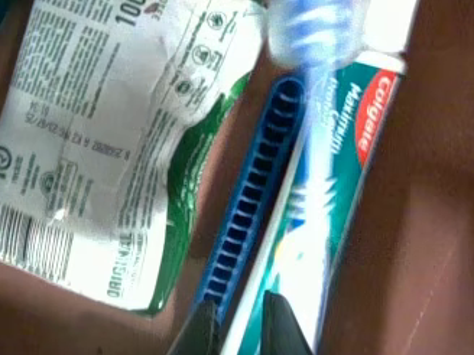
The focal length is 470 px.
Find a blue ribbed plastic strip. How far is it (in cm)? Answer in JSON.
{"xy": [281, 117], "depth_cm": 12.1}
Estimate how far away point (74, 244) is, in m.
0.114
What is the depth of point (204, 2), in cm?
10.8
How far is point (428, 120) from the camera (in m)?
0.139
